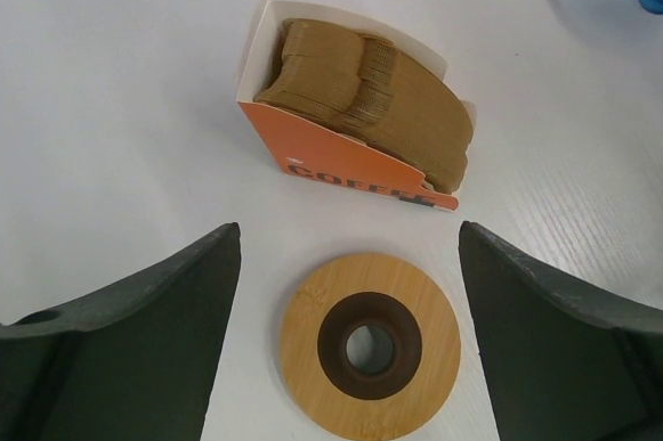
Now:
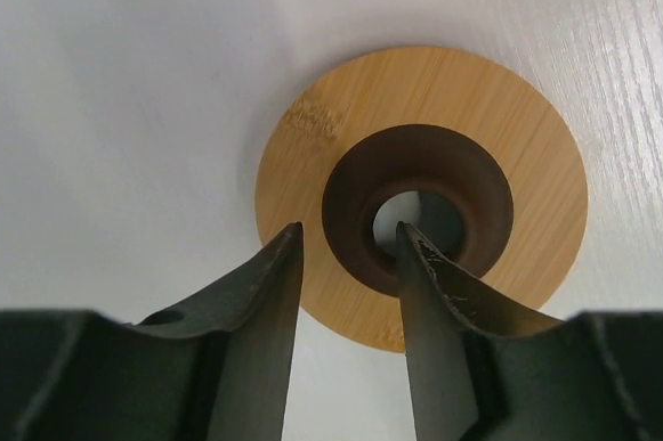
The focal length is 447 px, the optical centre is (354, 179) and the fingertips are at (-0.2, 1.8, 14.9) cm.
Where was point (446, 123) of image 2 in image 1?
[378, 290]
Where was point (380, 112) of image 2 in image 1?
[345, 287]
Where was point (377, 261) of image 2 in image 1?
[350, 374]
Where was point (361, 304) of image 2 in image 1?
[343, 408]
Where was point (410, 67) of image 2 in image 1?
[357, 264]
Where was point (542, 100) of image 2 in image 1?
[423, 274]
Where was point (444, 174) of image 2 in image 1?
[380, 316]
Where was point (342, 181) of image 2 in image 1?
[327, 326]
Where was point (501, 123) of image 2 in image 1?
[405, 288]
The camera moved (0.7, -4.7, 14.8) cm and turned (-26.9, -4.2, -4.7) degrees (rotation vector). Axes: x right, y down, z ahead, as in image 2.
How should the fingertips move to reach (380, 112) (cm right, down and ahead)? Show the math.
Same point in image 1: (345, 287)
Lens distortion: small
Without the rotation = (345, 287) rotated by (26.9, 4.2, 4.7) degrees = (378, 74)
Parallax in y = 74 - 112 = -38 px
Pixels from centre = 74 - 179 = -105 px
Depth = (focal length · move down - pixels from centre · move ahead) / parallax = (447 · (-4.7) - (-105) · 14.8) / (-38) = (-2100.9 - (-1554)) / (-38) = -546.9 / (-38) = 14.4 cm
Right of the camera = (x - centre x) · depth / focal length = (380 - 354) · 14.4 / 447 = 0.8 cm
Down from the camera = (y - centre y) · depth / focal length = (112 - 179) · 14.4 / 447 = -2.2 cm
From the fingertips = (right, down, depth) - fingertips = (0.8, -2.2, 14.4) - (-0.2, 1.8, 14.9) = (1.0, -4.0, -0.5) cm
Would closing now pinch that exact spot? no
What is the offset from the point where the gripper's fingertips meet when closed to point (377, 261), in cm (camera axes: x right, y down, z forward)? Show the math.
Same point in image 1: (350, 374)
Lens distortion: small
Without the rotation = (350, 374) rotated by (26.9, 4.2, 4.7) degrees = (376, 154)
Parallax in y = 154 - 261 = -107 px
Pixels from centre = 154 - 179 = -25 px
Depth = (focal length · move down - pixels from centre · move ahead) / parallax = (447 · (-4.7) - (-25) · 14.8) / (-107) = (-2100.9 - (-370)) / (-107) = -1730.9 / (-107) = 16.2 cm
Right of the camera = (x - centre x) · depth / focal length = (377 - 354) · 16.2 / 447 = 0.8 cm
Down from the camera = (y - centre y) · depth / focal length = (261 - 179) · 16.2 / 447 = 3.0 cm
From the fingertips = (right, down, depth) - fingertips = (0.8, 3.0, 16.2) - (-0.2, 1.8, 14.9) = (1.0, 1.2, 1.3) cm
Would closing now pinch that exact spot? maybe
